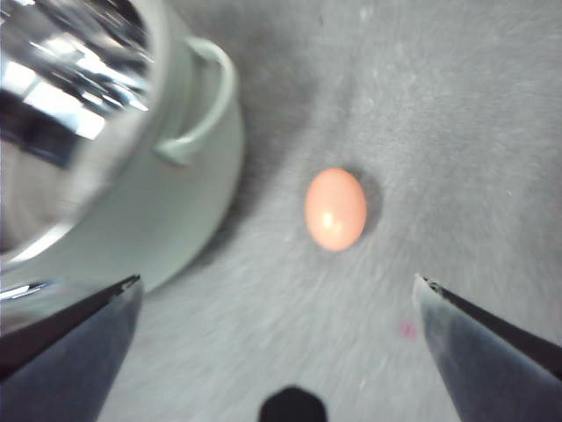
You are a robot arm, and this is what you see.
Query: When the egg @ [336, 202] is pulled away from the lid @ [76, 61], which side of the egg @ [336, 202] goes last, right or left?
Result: Left
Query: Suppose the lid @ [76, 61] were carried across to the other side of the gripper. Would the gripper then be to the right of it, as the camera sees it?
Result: No
